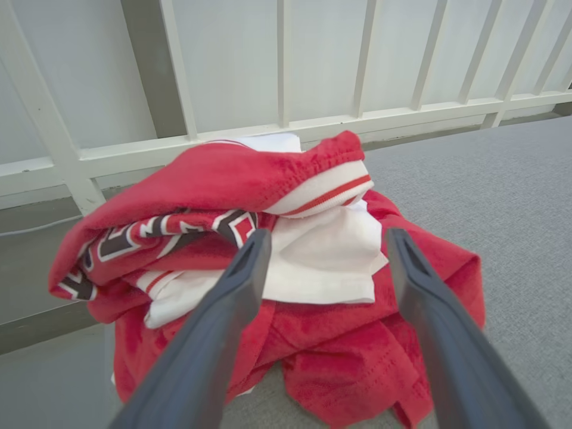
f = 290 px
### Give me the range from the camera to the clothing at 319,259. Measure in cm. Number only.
14.9

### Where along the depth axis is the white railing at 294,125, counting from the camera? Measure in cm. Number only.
63.9

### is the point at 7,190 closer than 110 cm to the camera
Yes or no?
yes

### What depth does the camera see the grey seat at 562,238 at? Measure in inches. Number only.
9.0

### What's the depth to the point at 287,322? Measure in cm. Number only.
14.4

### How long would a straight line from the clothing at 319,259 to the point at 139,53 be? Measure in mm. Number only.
668

